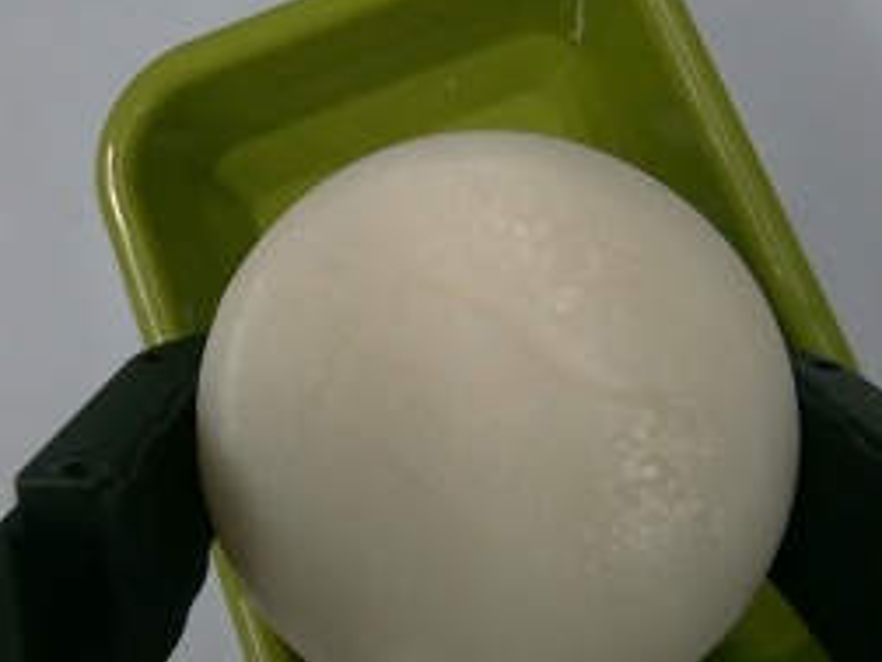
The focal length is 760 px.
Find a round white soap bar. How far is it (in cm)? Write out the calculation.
Position in the image: (498, 422)
Opposite edges: (201, 434), (796, 434)
Apparent span = 796 − 201 = 595 px
Real span ≈ 5.9 cm
Distance = focal length × real span ÷ apparent span = 760 × 5.9 ÷ 595 = 7.5 cm
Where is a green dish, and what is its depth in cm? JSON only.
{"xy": [519, 29], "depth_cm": 12.7}
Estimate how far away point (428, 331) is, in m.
0.07
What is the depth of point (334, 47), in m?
0.12
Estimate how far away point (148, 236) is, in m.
0.11
